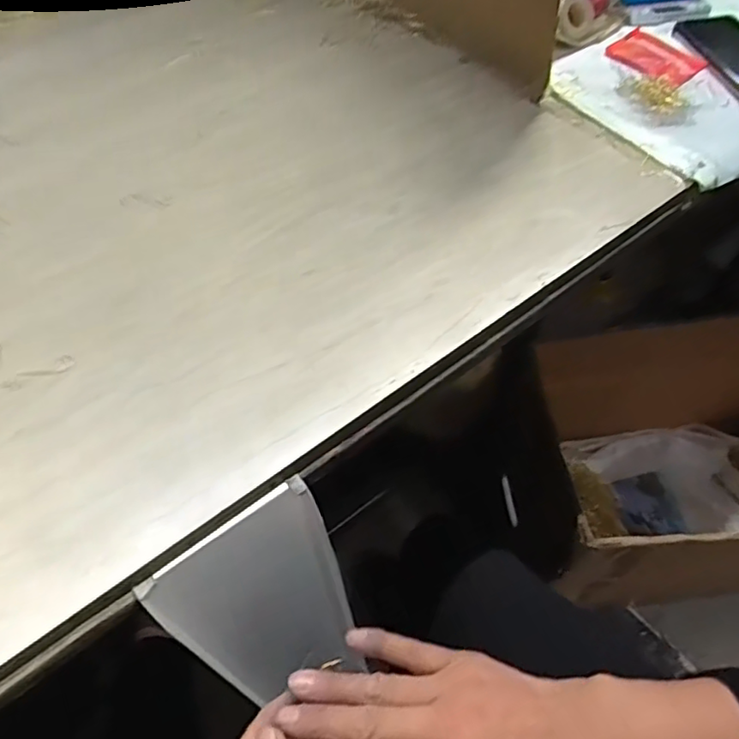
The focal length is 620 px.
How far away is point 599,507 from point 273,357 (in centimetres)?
101.0

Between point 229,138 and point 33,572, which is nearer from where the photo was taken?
point 33,572

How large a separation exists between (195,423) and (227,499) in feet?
0.196

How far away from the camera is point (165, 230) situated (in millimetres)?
526

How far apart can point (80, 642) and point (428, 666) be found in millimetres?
201

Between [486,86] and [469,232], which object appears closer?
[469,232]

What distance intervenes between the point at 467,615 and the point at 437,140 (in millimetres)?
507

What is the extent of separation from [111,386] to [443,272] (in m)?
0.268

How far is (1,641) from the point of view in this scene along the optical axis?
35.4cm

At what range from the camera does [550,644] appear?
63.4 centimetres

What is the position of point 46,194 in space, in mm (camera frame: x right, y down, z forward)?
(-289, -157, 557)

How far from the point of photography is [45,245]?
1.685 ft

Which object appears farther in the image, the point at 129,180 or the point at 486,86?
the point at 486,86

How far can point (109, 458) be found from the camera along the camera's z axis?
40.8cm

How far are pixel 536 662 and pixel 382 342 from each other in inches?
16.17

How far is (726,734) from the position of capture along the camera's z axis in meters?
0.315

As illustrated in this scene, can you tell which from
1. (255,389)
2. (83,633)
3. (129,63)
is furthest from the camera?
(129,63)

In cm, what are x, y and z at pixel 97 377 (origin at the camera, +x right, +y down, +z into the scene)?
(-19.2, 0.6, 44.0)

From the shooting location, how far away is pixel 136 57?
0.667 meters

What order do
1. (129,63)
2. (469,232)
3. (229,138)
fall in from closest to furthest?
(469,232) → (229,138) → (129,63)

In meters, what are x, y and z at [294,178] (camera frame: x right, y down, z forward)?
(-0.068, -0.172, 0.561)

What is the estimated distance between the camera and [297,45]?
684 millimetres

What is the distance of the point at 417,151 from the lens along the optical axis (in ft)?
1.926
